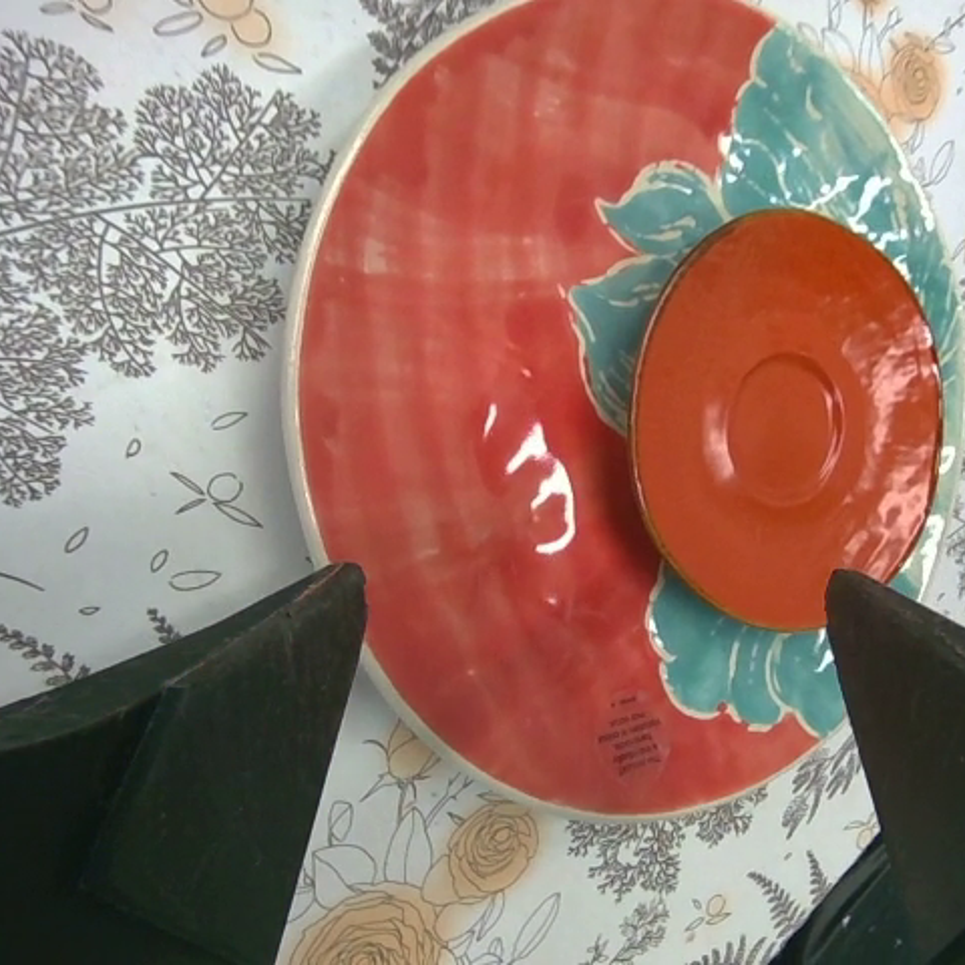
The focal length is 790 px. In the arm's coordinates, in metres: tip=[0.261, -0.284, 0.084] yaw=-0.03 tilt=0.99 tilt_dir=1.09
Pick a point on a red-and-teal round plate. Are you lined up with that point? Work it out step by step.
Red-and-teal round plate: pixel (529, 179)
Spot straight below the gripper: (485, 560)
Offset right in the image ≈ 0.008 m
Offset up in the image ≈ 0.092 m
Image right, in the arm's axes = (cos(yaw), sin(yaw)) = (cos(-0.03), sin(-0.03)) = (1.000, -0.030)
Image up, in the arm's axes = (-sin(yaw), cos(yaw)) = (0.030, 1.000)
Move = offset right × image right + offset up × image up = 0.008 × (1.000, -0.030) + 0.092 × (0.030, 1.000) = (0.011, 0.092) m
New position = tip + move = (0.261, -0.284) + (0.011, 0.092) = (0.272, -0.192) m
Distance to move = √(0.011² + 0.092²) = 0.093 m
Lined up (within 0.02 m)? 0.093 ≥ 0.02, so no
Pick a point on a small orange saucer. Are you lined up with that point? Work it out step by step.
Small orange saucer: pixel (789, 407)
Spot straight below the gripper: (485, 560)
Offset right in the image ≈ 0.090 m
Offset up in the image ≈ 0.041 m
Image right, in the arm's axes = (cos(yaw), sin(yaw)) = (cos(-0.03), sin(-0.03)) = (1.000, -0.030)
Image up, in the arm's axes = (-sin(yaw), cos(yaw)) = (0.030, 1.000)
Move = offset right × image right + offset up × image up = 0.090 × (1.000, -0.030) + 0.041 × (0.030, 1.000) = (0.091, 0.038) m
New position = tip + move = (0.261, -0.284) + (0.091, 0.038) = (0.352, -0.246) m
Distance to move = √(0.091² + 0.038²) = 0.099 m
Lined up (within 0.02 m)? 0.099 ≥ 0.02, so no
